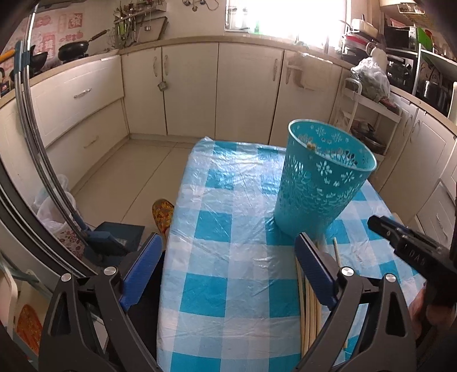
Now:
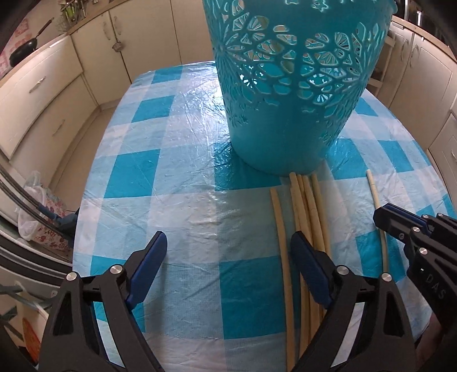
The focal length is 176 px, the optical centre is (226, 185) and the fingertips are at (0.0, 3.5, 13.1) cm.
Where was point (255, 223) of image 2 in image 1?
[286, 263]
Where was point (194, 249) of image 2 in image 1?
[256, 272]
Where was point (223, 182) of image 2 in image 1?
[270, 241]
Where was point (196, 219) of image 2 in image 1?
[256, 258]
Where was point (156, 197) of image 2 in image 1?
[233, 244]
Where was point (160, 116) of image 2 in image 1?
[227, 188]
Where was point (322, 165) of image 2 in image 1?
[321, 236]
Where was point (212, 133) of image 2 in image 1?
[263, 210]
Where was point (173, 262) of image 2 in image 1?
[245, 278]
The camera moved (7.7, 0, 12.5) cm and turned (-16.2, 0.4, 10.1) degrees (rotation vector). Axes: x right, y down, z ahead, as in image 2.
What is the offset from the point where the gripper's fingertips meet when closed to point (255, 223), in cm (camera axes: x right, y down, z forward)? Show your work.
In image 1: (286, 263)
Lens distortion: too large to triangulate
Depth ~ 12.7 cm
Right of the camera = (x - centre x) * depth / focal length = (255 - 226) * 12.7 / 176 = 2.1 cm
Down from the camera = (y - centre y) * depth / focal length = (223 - 185) * 12.7 / 176 = 2.7 cm
Offset = (right, down, depth) - fingertips = (2.1, 2.7, 12.7) - (0.0, 3.5, 13.1) = (2.1, -0.8, -0.4) cm
Between the fingers? maybe
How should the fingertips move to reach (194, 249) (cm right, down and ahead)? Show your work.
In image 1: (256, 272)
Lens distortion: too large to triangulate
Depth ~ 11.8 cm
Right of the camera ~ -2.3 cm
Down from the camera ~ 4.5 cm
Offset = (right, down, depth) - fingertips = (-2.3, 4.5, 11.8) - (0.0, 3.5, 13.1) = (-2.3, 1.0, -1.3) cm
Between the fingers? maybe
